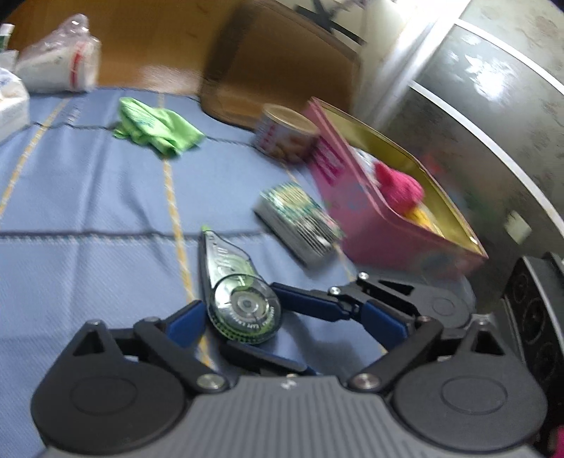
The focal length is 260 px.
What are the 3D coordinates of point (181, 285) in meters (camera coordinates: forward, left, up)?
(0.155, 0.068, -0.028)

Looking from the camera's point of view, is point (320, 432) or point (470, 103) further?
point (470, 103)

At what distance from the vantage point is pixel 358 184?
0.866ft

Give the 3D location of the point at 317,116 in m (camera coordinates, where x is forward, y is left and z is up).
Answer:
(0.370, -0.044, 0.193)

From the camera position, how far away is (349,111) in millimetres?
594

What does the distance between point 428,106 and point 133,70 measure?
70.2 cm

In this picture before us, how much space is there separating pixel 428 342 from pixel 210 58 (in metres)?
0.546

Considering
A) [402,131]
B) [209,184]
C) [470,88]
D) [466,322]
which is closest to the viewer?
[466,322]

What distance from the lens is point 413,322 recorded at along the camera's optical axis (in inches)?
3.80

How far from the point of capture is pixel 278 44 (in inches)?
16.34

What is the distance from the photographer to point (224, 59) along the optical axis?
0.404 m

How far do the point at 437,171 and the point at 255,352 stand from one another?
2.168 ft

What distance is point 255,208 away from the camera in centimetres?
23.8

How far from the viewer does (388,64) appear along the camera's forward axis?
582 millimetres

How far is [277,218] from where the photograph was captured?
0.227 metres

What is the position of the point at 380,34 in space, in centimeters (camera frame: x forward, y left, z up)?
(50.8, -24.6, 55.6)

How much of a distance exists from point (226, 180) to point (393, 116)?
624 mm

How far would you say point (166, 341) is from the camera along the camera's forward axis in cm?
7.4

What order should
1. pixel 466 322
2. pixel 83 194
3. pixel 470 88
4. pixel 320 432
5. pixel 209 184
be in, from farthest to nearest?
pixel 470 88 > pixel 209 184 > pixel 83 194 > pixel 466 322 > pixel 320 432

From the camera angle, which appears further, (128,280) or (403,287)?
(403,287)

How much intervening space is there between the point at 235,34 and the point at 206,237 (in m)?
0.438

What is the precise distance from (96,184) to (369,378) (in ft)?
0.733

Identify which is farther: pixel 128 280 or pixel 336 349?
pixel 336 349
